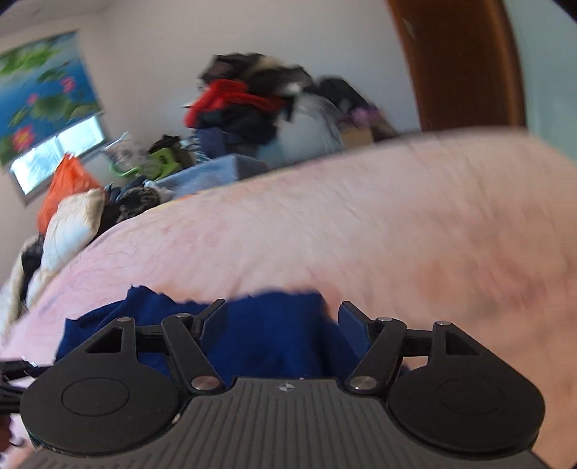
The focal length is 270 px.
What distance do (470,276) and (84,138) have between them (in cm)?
276.4

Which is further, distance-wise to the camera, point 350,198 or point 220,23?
point 220,23

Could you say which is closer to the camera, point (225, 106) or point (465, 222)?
point (465, 222)

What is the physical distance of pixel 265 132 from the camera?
5.109 feet

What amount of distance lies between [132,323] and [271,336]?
0.423 feet

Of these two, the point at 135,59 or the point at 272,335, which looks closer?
the point at 272,335

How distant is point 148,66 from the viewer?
198.8 centimetres

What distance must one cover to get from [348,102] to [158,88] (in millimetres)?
1860

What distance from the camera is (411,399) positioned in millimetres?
48

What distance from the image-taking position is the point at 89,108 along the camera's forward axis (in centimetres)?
179.4

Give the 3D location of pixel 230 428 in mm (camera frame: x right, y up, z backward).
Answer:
(-11, -37, -43)

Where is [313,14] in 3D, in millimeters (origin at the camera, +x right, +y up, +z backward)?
(200, 1656, -1433)

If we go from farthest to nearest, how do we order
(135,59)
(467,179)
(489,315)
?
(135,59), (467,179), (489,315)

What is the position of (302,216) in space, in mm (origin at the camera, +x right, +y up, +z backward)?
(22, 38, -390)

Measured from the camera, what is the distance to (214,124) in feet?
4.913

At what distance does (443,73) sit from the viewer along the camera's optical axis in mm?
1394

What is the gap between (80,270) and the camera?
560 mm

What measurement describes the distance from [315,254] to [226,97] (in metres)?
1.463

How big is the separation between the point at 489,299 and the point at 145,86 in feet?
9.940

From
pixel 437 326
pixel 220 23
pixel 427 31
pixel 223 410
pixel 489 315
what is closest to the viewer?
pixel 223 410

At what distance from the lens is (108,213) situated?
80.0 centimetres

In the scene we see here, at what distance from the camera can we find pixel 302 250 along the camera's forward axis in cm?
32.6

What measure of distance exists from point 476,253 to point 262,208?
13.38 inches
